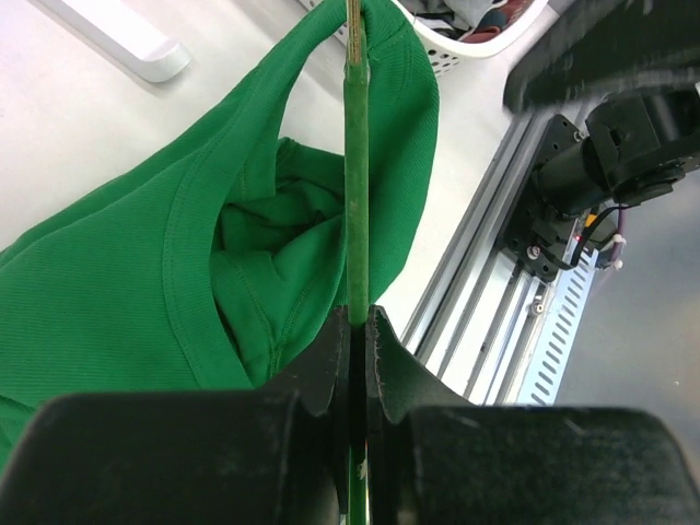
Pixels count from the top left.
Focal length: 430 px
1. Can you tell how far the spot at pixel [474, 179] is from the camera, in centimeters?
41.2 cm
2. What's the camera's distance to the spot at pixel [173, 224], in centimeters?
23.2 cm
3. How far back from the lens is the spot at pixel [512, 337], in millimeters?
379 mm
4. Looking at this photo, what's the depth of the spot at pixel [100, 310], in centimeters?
21.9 cm
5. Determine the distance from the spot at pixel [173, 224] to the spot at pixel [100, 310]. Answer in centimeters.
5.7 cm
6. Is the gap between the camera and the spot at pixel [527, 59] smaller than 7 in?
yes
